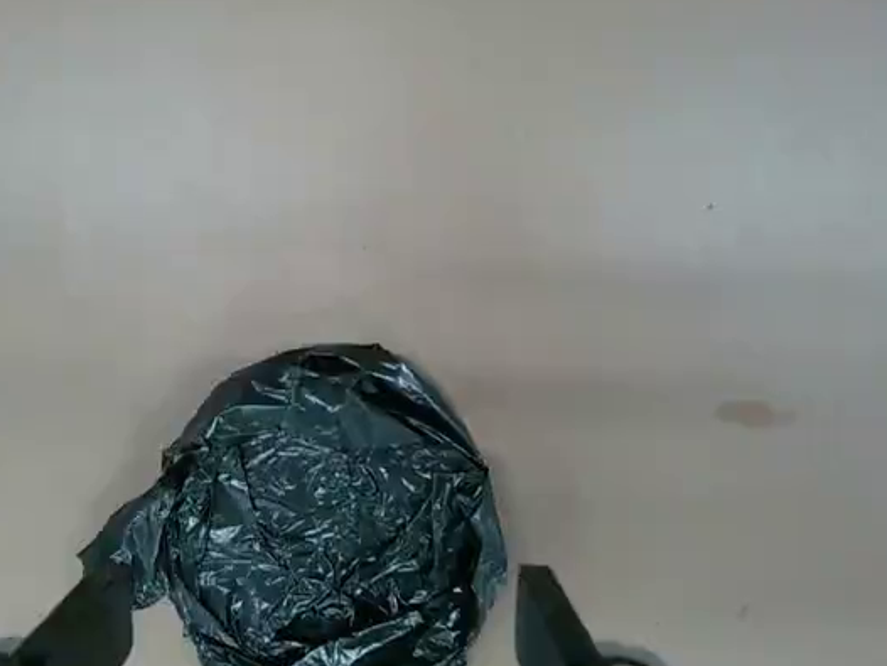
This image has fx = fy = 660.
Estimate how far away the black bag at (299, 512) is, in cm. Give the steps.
Actual size ≈ 32.0 cm
Opposite edges: (189, 423), (466, 647)
Size in pixels = sqrt((466 - 189)^2 + (647 - 423)^2) = 356 px
Distance = focal length * actual size / size in pixels = 660 * 32.0 / 356 = 59.3 cm
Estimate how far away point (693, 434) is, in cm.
59.9
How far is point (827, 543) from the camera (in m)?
0.621
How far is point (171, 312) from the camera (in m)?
0.582
